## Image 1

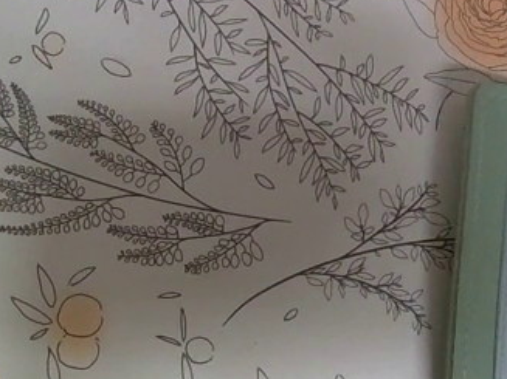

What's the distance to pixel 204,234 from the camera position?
roughly 15.1 centimeters
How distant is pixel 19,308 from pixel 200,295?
roughly 4.2 centimeters
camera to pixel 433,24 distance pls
roughly 16.3 centimeters
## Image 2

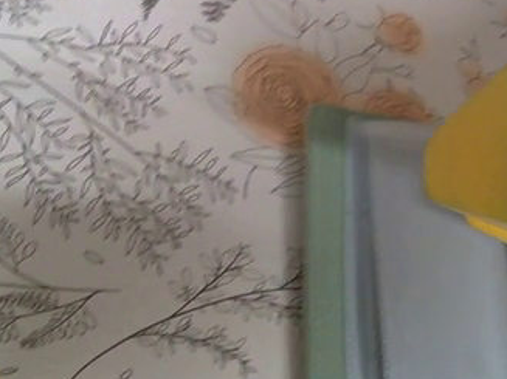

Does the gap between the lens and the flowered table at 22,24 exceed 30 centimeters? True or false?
false
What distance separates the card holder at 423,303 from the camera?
roughly 18.9 centimeters
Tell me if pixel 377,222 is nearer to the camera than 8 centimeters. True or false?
false
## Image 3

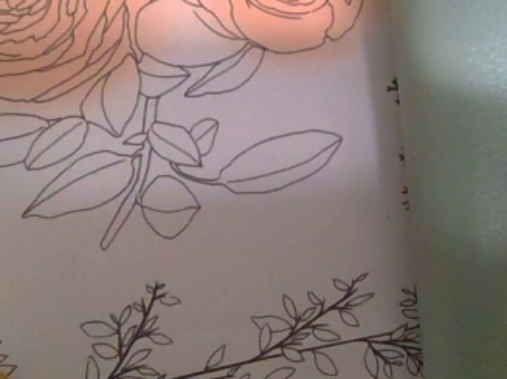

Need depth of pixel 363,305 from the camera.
roughly 10.0 centimeters
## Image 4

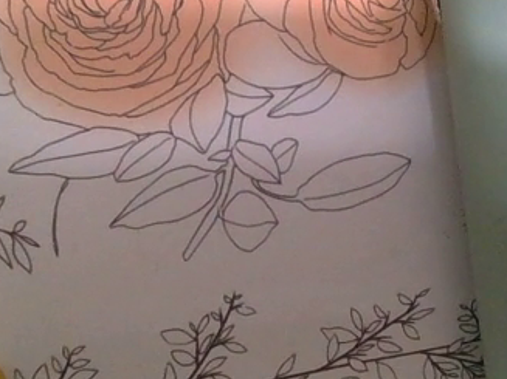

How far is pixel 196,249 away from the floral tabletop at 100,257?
roughly 1.5 centimeters
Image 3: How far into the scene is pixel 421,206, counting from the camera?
roughly 8.8 centimeters
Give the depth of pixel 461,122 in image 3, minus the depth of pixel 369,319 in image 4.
-2.1 centimeters
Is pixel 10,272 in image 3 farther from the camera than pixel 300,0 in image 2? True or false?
false
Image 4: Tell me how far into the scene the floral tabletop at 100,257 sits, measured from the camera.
roughly 9.7 centimeters
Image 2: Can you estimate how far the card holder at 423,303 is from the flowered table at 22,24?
roughly 15.4 centimeters
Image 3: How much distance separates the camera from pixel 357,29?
roughly 9.7 centimeters
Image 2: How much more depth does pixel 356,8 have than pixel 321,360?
roughly 5.2 centimeters
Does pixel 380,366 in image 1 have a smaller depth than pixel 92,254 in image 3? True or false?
false
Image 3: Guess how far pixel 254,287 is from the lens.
roughly 9.8 centimeters
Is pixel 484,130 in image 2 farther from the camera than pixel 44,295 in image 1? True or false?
false
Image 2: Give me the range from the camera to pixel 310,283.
roughly 18.5 centimeters
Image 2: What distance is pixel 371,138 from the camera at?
roughly 19.8 centimeters
